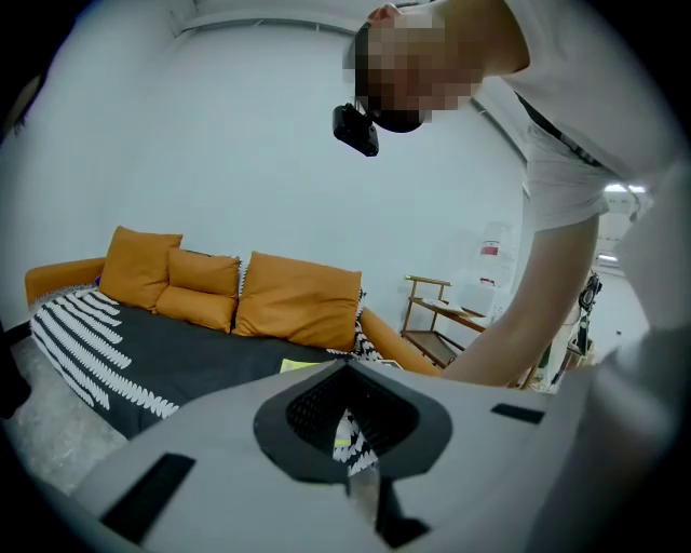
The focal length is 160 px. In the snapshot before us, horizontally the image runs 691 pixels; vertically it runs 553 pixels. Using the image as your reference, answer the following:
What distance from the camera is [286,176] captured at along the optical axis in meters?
0.758

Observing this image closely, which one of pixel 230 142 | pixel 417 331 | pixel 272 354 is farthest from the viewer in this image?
pixel 417 331

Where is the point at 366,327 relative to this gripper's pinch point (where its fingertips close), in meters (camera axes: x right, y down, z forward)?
(0.109, 0.185, 0.620)

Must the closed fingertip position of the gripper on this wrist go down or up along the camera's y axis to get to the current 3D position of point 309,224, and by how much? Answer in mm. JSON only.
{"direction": "up", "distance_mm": 331}

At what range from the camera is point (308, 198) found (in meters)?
0.803

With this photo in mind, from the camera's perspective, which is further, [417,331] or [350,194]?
[417,331]

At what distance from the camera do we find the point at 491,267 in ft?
2.883

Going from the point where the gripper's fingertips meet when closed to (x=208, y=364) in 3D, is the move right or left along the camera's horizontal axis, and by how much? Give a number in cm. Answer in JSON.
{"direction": "left", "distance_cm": 40.1}

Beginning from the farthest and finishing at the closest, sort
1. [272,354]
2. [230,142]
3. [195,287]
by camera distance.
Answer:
[230,142] > [195,287] > [272,354]

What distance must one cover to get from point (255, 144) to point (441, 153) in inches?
49.33

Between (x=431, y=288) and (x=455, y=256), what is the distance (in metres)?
0.330

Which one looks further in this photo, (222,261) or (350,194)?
(350,194)

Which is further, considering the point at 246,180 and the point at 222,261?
the point at 246,180

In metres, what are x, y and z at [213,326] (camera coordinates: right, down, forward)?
(-0.512, 0.201, 0.537)

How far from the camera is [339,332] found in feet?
2.148

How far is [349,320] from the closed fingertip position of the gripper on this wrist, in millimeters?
593

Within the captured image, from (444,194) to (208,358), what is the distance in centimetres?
154.1

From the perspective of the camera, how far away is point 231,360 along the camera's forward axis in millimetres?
421

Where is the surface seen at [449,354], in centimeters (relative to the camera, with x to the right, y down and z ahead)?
(60.2, 43.6, 75.6)

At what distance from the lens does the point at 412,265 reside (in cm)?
100.2

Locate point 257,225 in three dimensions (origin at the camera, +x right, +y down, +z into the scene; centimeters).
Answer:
(-43.3, -26.6, 76.7)

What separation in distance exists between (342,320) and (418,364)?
34.0 centimetres

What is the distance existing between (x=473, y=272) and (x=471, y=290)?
133 millimetres

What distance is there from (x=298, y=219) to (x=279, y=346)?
0.613 m

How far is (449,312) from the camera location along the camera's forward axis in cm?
64.4

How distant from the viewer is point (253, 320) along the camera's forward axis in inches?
23.22

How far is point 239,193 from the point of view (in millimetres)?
716
